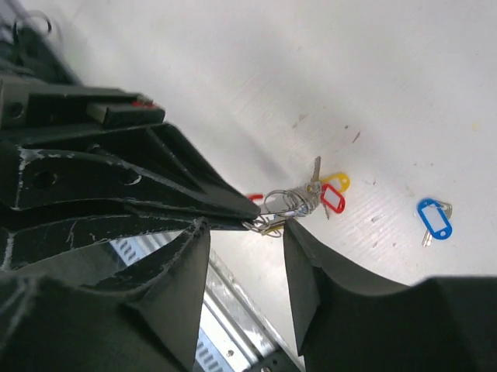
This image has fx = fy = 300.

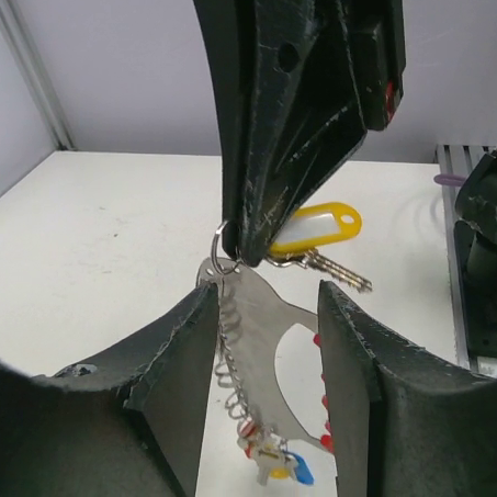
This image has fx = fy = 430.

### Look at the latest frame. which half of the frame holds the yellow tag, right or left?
Right.

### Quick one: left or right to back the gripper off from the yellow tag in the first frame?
Left.

